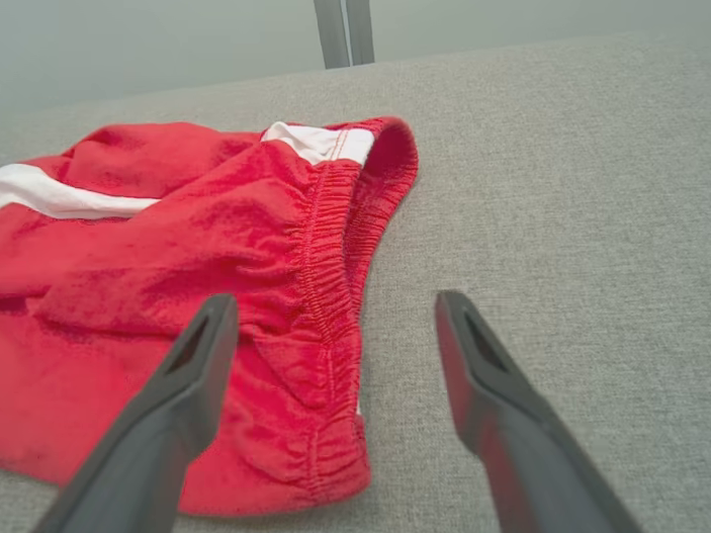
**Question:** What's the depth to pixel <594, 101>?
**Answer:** 33.1cm

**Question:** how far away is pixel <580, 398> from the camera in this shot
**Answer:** 19.2cm

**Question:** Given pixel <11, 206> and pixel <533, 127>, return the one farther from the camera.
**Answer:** Pixel <533, 127>

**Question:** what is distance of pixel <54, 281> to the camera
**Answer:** 21.7cm

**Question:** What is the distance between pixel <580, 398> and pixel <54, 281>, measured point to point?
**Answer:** 22.7cm

